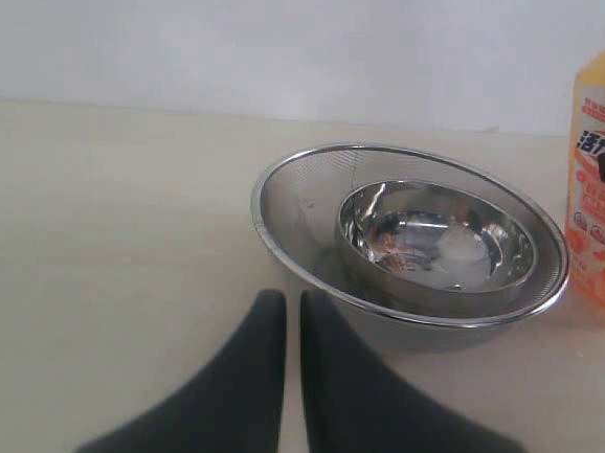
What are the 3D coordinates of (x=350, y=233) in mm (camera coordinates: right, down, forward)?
(29, 4, 312)

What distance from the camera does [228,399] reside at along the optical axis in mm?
71

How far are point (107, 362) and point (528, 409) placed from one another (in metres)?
0.26

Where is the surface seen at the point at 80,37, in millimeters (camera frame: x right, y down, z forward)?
(-262, -223, 601)

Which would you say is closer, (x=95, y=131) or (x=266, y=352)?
(x=266, y=352)

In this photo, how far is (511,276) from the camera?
285 millimetres

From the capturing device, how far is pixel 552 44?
25.60 inches

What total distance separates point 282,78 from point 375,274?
1.420 ft

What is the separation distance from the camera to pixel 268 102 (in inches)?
26.35

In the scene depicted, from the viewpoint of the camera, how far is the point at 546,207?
1.829ft

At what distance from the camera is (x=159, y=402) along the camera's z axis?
304mm

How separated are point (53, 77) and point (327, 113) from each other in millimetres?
344

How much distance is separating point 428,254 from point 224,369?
25.0 centimetres

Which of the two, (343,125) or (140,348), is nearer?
(140,348)

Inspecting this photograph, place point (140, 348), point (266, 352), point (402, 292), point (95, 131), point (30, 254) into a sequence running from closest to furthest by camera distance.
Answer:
point (266, 352)
point (402, 292)
point (140, 348)
point (30, 254)
point (95, 131)

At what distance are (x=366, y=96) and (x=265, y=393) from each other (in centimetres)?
64.0

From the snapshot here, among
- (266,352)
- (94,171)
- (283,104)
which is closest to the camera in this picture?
(266,352)

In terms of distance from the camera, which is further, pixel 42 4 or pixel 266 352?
pixel 42 4

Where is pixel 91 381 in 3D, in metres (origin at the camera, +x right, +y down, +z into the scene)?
(-0.126, 0.092, 0.312)

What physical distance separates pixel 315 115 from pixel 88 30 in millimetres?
294

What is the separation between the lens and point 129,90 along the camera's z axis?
64.5cm

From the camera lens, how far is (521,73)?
67.1cm

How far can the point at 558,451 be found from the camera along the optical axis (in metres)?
0.31
